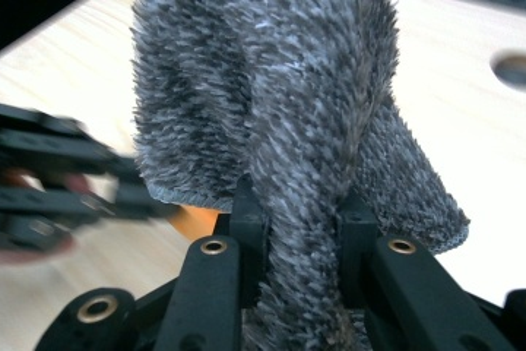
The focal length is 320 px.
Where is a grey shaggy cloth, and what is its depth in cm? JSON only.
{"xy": [263, 73], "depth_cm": 7.6}
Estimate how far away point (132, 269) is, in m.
0.247
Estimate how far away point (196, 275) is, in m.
0.062
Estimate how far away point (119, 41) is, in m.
0.405
